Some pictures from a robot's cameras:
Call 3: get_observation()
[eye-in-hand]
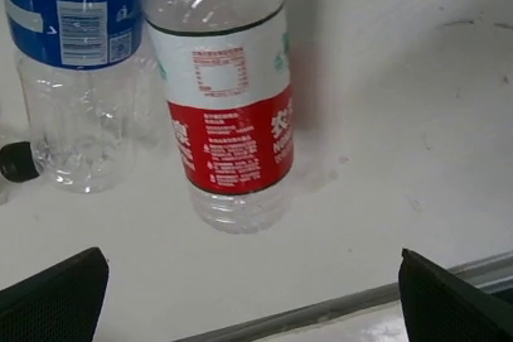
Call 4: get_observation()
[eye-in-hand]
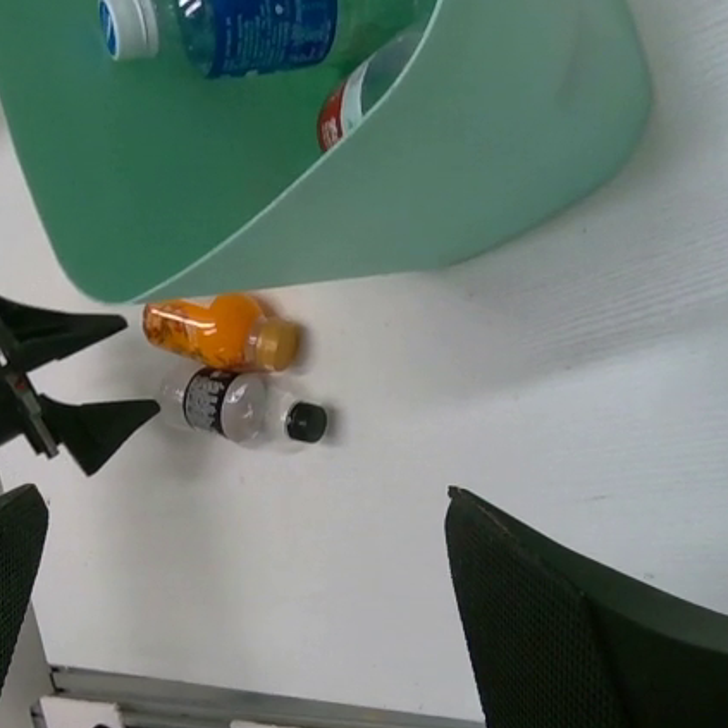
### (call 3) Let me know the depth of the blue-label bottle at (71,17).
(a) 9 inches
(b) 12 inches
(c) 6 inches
a

